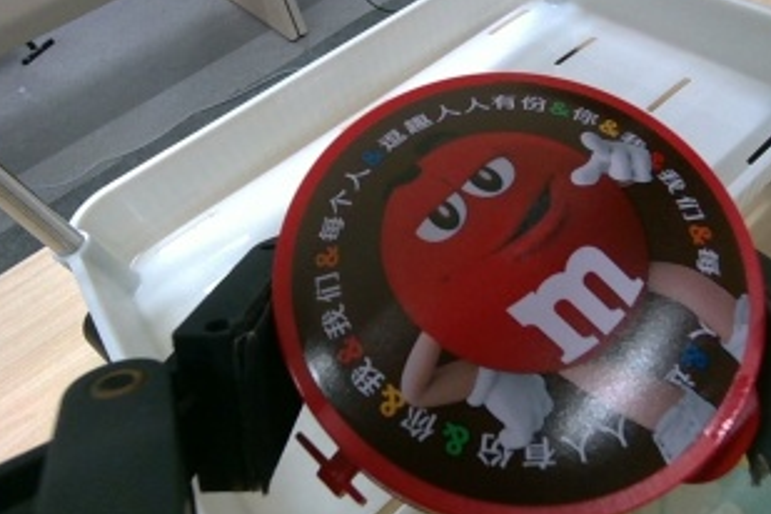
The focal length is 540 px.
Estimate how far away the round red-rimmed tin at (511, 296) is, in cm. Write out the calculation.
Actual span ~ 6.7 cm
Edge pixels: (275, 296), (762, 296)
Span in pixels = 762 - 275 = 487 px
Distance = focal length * actual span / span in pixels = 540 * 6.7 / 487 = 7.4 cm
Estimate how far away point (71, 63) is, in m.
1.91
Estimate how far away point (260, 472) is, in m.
0.07
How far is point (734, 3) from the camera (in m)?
0.27
